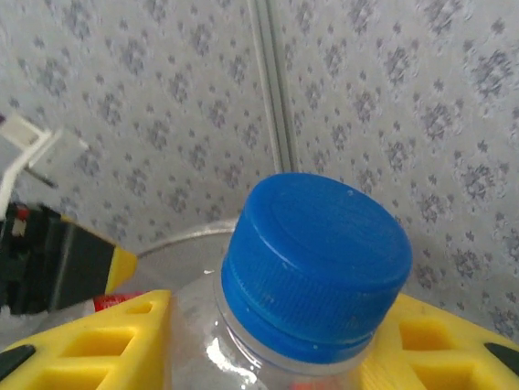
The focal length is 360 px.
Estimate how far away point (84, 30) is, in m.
0.497
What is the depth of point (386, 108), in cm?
50.2
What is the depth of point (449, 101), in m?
0.419
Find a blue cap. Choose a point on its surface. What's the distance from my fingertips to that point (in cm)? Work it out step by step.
Where the fingertips would meet: at (257, 306), depth ≈ 9.3 cm
Blue cap: at (316, 268), depth ≈ 5.1 cm
Ahead = object depth - fingertip depth = 5.1 - 9.3 = -4.2 cm
Right of the fingertips ≈ 0.8 cm
Down from the fingertips ≈ -2.1 cm
Straight-line distance = √(ahead² + right² + down²) = √((-4.2)² + 0.8² + (-2.1)²) = 4.8 cm
